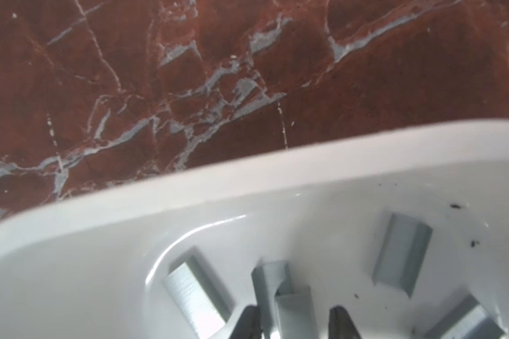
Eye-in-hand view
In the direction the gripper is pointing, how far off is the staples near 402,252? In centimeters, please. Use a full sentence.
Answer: For the fingertips to be even with the staples near 402,252, the arm must advance 1.7 centimeters.
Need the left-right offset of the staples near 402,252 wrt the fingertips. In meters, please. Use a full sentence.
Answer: For the fingers to line up with the staples near 402,252, the hand should shift 0.040 meters to the right.
